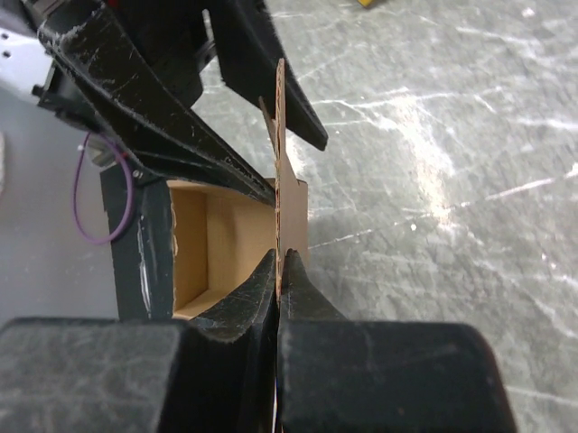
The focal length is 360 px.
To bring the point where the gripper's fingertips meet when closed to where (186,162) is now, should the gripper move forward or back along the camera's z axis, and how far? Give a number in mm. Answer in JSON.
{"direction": "forward", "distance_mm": 38}

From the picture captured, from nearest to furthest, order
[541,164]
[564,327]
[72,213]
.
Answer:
1. [564,327]
2. [541,164]
3. [72,213]

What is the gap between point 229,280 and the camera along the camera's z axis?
322 mm

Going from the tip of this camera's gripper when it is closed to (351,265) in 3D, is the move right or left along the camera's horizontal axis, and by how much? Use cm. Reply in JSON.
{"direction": "right", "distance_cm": 6.7}

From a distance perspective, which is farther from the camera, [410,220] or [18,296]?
[18,296]

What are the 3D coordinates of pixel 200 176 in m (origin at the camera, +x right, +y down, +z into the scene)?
(-0.052, -0.021, 0.196)

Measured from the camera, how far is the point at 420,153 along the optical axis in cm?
38.8

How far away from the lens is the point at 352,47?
0.437 metres

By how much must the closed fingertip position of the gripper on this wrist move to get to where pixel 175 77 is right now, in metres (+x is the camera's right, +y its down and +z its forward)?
(-0.057, -0.090, 0.035)

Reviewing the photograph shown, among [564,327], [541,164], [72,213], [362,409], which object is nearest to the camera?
[362,409]

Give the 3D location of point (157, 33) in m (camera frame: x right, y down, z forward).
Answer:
(-0.061, -0.080, 0.155)

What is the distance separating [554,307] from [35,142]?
77.6 centimetres

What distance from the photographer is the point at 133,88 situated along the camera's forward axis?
0.132 m

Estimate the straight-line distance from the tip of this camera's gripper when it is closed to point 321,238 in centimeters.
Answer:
26.4

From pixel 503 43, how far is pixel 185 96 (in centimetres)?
35.5

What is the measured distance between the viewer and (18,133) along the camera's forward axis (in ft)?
2.071

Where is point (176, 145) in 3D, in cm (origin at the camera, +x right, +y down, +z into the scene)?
(-5.9, -3.4, 17.7)

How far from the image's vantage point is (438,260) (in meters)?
0.365

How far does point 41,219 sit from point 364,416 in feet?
2.261

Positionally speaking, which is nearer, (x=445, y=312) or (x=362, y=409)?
(x=362, y=409)

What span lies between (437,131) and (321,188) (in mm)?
142

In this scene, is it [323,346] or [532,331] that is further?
[532,331]

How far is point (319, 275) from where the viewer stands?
1.328ft

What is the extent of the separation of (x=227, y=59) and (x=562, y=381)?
14.99 inches

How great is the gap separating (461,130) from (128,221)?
0.448 m

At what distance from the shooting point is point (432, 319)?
1.173 feet

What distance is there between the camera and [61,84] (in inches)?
15.17
